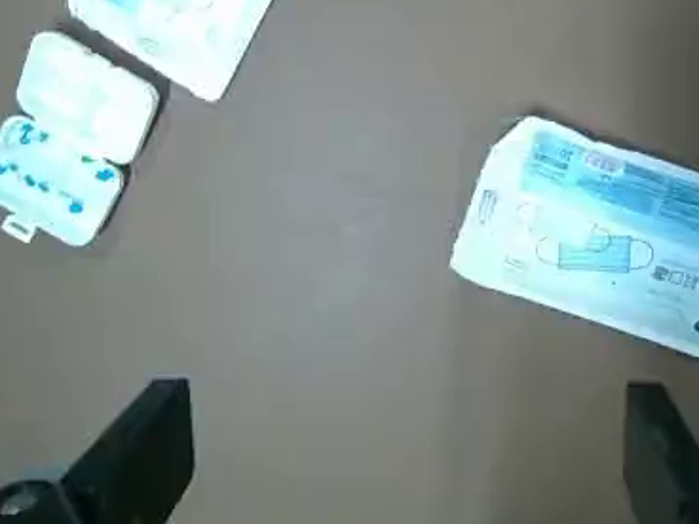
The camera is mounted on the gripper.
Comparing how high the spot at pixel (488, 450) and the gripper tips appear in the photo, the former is lower.
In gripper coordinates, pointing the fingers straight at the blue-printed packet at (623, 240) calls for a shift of 14 centimeters right and 7 centimeters down.
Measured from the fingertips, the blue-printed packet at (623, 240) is 45 centimeters away.
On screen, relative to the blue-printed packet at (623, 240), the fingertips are lower.
